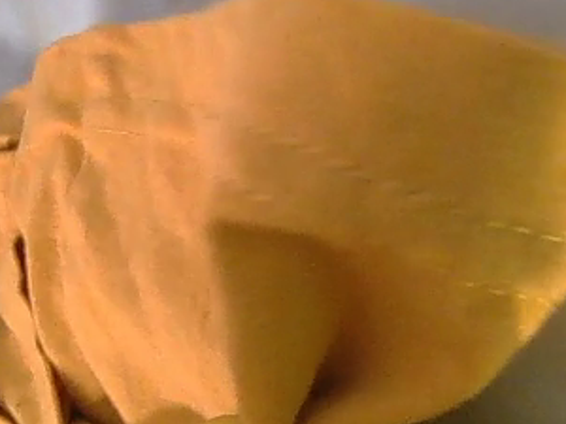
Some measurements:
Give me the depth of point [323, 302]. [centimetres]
Approx. 8.7 cm
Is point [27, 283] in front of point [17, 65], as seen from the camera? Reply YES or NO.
YES
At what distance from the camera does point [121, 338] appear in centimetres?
Approx. 14.5 cm
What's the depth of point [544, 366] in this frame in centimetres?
Approx. 9.5 cm
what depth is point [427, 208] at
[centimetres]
Approx. 8.3 cm
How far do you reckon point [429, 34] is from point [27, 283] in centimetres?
Approx. 13.1 cm
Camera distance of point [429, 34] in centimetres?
Approx. 8.0 cm
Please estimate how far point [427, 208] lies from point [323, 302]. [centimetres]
Approx. 1.6 cm
